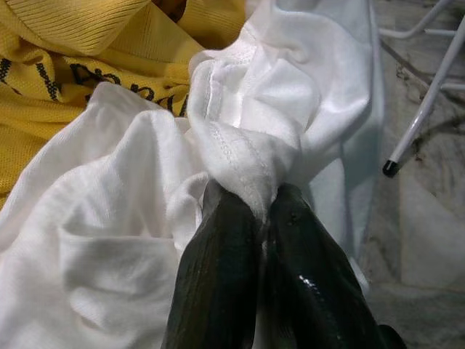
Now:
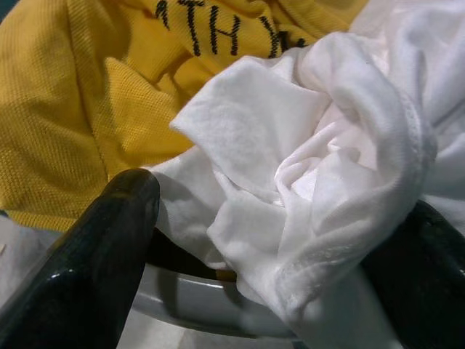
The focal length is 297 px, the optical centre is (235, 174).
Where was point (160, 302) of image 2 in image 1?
out of view
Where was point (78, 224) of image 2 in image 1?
on the gripper
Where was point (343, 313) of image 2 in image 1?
out of view
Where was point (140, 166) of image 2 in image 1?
out of view
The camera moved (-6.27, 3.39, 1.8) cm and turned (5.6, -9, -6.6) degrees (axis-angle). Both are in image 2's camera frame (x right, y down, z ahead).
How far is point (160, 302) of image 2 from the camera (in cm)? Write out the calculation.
In image 1: out of view, so can't triangulate
Depth ~ 10.8 cm
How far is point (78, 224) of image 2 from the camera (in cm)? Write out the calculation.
In image 1: it moves with the camera, so can't triangulate
Depth ~ 6.5 cm
